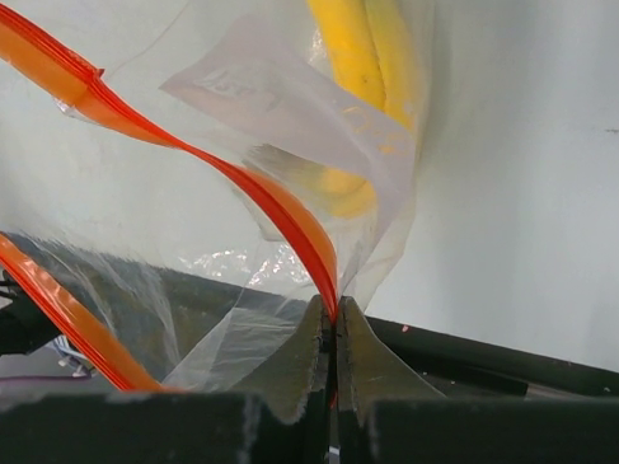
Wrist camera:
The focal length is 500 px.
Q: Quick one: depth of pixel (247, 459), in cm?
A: 3.4 cm
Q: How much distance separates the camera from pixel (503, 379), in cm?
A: 38.7 cm
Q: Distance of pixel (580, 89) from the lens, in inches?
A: 11.1 in
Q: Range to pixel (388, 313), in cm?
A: 41.2 cm
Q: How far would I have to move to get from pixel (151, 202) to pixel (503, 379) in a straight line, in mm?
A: 360 mm
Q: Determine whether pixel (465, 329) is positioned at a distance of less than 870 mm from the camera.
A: yes
